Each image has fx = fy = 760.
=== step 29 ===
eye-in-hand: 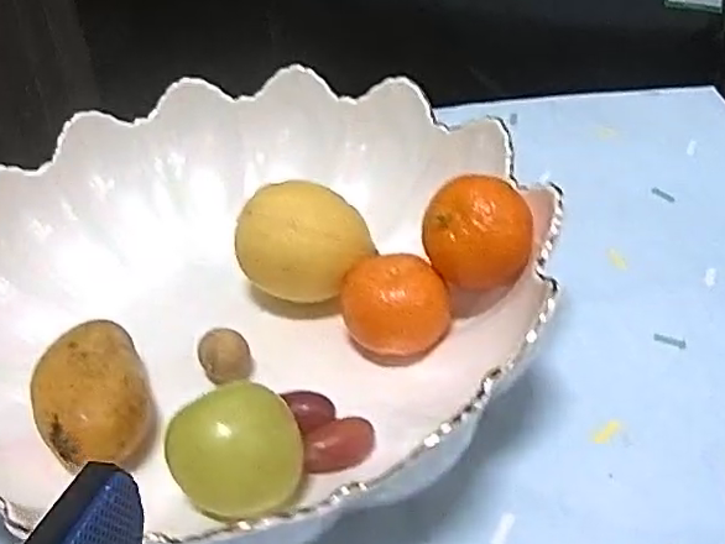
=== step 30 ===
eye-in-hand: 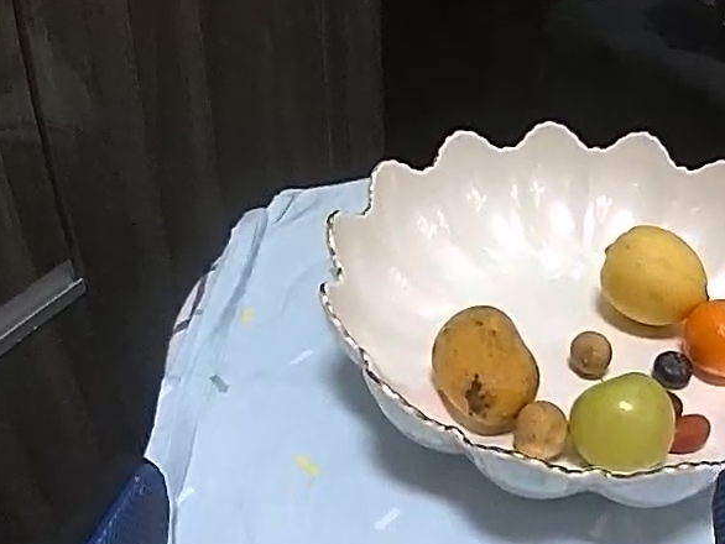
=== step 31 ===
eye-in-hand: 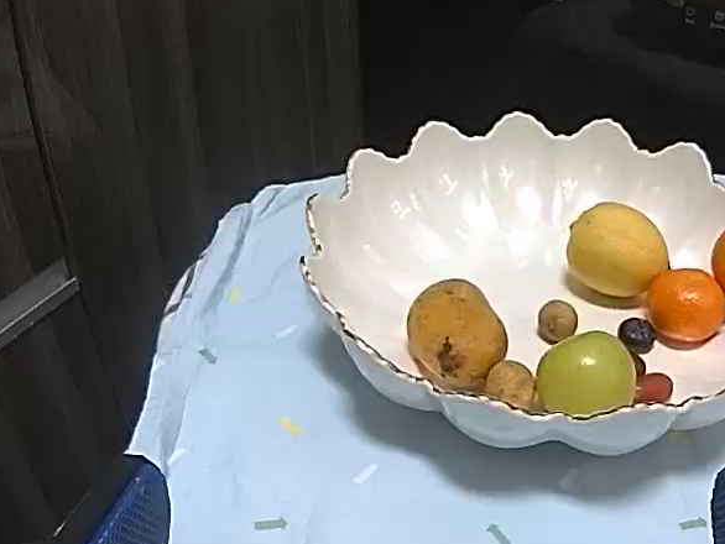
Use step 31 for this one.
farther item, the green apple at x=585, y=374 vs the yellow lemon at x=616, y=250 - The yellow lemon.
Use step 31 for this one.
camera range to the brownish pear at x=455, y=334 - 36.7 cm.
